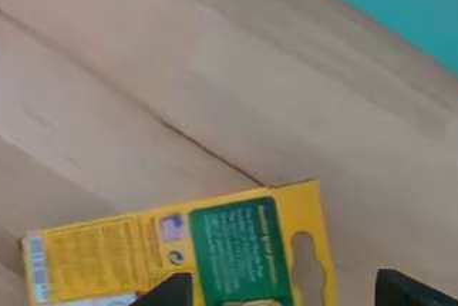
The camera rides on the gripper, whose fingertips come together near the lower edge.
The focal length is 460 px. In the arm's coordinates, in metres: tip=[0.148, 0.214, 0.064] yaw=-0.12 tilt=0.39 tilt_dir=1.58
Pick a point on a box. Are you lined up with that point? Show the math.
Box: at (241, 239)
Spot straight below the gripper: (287, 273)
Gap right in the picture ≈ -0.018 m
Gap up in the picture ≈ 0.012 m
Picture right, in the arm's axes = (cos(yaw), sin(yaw)) = (cos(-0.12), sin(-0.12)) = (0.993, -0.120)
Picture up, in the arm's axes = (-sin(yaw), cos(yaw)) = (0.120, 0.993)
Move = gap right × picture right + gap up × picture up = -0.018 × (0.993, -0.120) + 0.012 × (0.120, 0.993) = (-0.016, 0.014) m
New position = tip + move = (0.148, 0.214) + (-0.016, 0.014) = (0.132, 0.228) m
Length of the move = √((-0.016)² + 0.014²) = 0.021 m
Lined up (within 0.02 m)? 0.021 ≥ 0.02, so no
